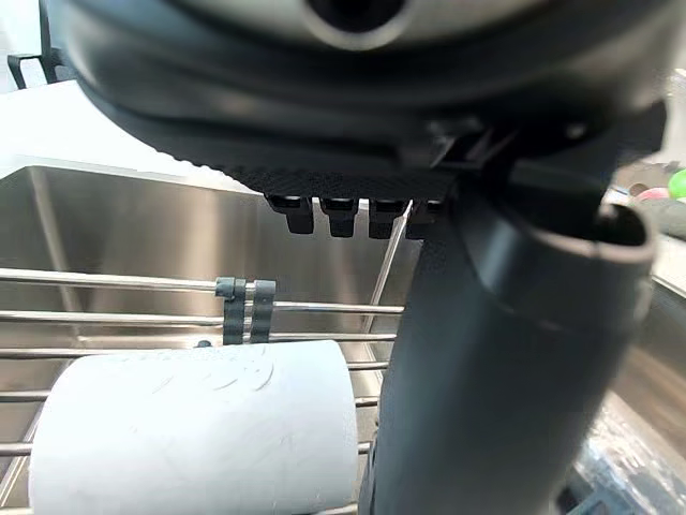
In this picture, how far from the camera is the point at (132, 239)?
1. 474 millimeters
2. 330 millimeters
2.
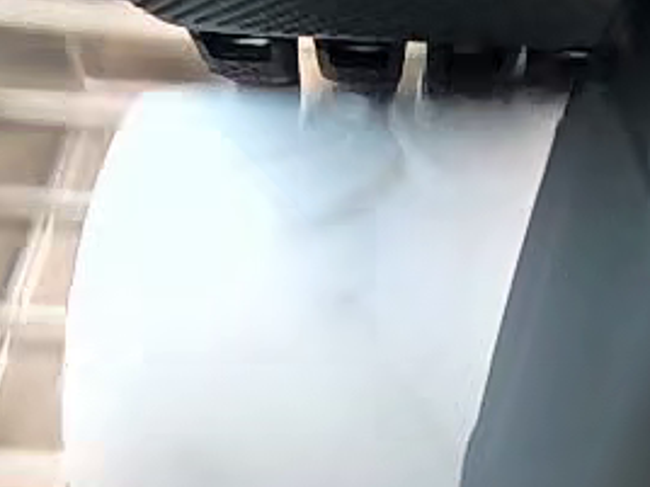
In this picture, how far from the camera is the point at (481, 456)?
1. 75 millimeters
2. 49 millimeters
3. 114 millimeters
1.
